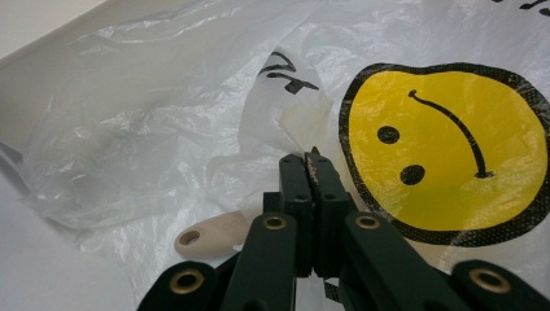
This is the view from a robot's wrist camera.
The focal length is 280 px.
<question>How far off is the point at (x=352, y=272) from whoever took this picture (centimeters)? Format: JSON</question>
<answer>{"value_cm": 6.6}</answer>
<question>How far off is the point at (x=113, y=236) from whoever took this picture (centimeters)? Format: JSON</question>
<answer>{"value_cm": 18.3}</answer>
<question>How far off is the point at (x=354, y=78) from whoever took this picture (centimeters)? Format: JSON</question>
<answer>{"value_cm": 16.0}</answer>
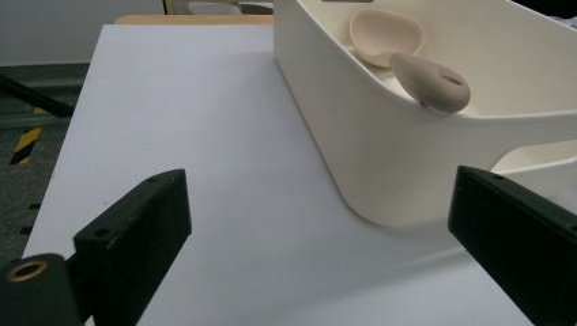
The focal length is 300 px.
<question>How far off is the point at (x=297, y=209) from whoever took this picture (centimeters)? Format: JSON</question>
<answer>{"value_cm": 19.4}</answer>
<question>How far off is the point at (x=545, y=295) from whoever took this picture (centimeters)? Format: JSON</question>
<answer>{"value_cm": 6.4}</answer>
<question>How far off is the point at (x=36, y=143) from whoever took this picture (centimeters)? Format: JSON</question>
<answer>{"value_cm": 104.9}</answer>
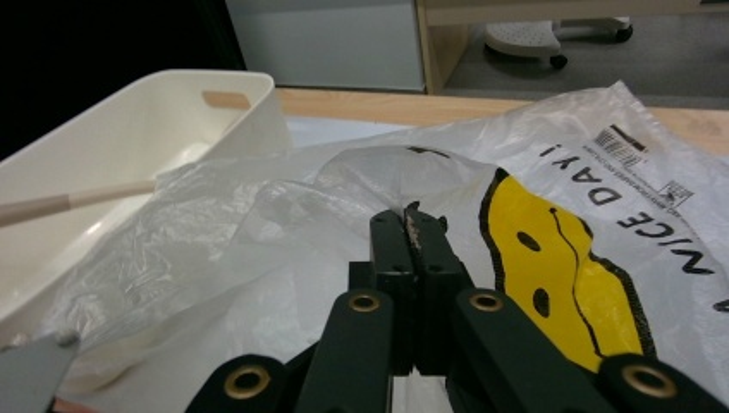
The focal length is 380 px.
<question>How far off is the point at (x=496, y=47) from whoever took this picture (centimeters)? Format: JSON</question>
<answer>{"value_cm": 165.3}</answer>
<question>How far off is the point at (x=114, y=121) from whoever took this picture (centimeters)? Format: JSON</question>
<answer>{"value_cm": 38.7}</answer>
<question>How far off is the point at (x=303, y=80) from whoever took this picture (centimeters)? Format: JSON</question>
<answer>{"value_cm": 172.5}</answer>
